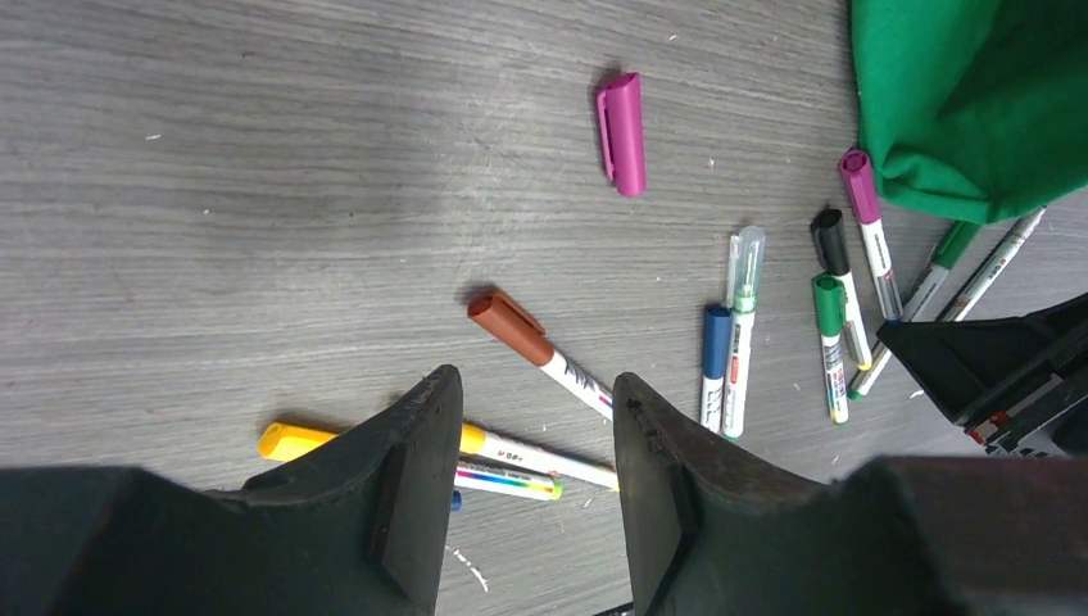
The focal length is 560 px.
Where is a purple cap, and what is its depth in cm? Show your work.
Position in the image: (621, 95)
Opposite edges: (617, 79), (625, 196)
Size in pixels = √((625 - 617)² + (196 - 79)²) = 117 px
Physical size ≈ 4.0 cm
Distance from the camera = focal length · physical size / size in pixels = 560 · 4.0 / 117 = 19.1 cm
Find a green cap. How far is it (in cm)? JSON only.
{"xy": [829, 291], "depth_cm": 28.8}
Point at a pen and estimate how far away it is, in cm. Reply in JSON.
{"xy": [497, 313], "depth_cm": 20.0}
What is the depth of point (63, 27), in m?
0.122
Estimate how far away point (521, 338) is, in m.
0.210
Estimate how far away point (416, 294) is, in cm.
19.4
